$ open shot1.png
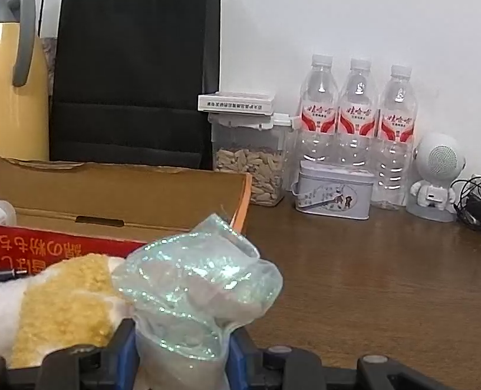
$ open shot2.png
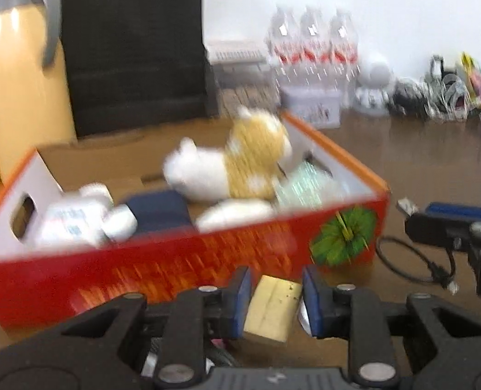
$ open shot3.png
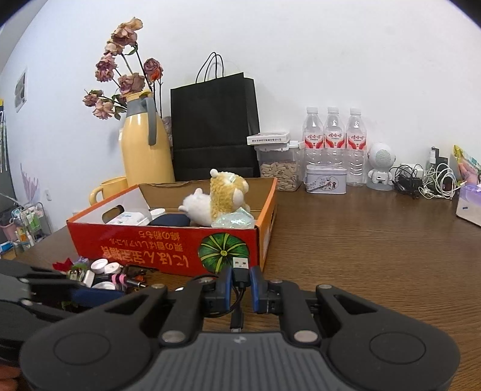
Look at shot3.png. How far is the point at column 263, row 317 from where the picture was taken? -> 0.189 meters
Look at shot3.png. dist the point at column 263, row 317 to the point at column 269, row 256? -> 0.114 meters
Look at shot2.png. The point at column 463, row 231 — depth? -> 0.155 meters
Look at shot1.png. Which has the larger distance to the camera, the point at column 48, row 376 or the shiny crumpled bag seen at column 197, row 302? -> the shiny crumpled bag seen at column 197, row 302
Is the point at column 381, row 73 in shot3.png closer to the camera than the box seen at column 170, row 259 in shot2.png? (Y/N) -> N
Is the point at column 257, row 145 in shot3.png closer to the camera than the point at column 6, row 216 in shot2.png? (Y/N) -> N
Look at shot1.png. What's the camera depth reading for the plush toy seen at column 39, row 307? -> 0.173 meters
